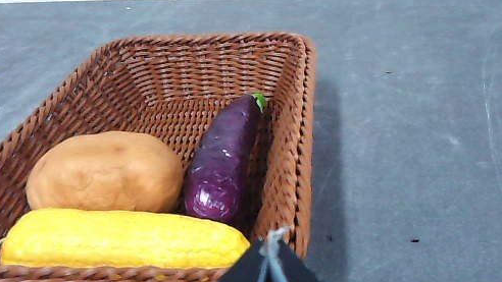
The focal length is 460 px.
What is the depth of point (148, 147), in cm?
26.6
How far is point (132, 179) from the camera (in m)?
0.253
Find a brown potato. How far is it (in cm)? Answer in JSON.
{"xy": [104, 171], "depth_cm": 25.2}
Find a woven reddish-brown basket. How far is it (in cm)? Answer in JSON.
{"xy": [143, 70], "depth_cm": 41.9}
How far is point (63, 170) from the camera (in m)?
0.255
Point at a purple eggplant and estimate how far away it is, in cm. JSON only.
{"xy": [222, 161], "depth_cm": 27.4}
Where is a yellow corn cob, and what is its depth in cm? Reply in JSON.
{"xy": [123, 238], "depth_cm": 23.0}
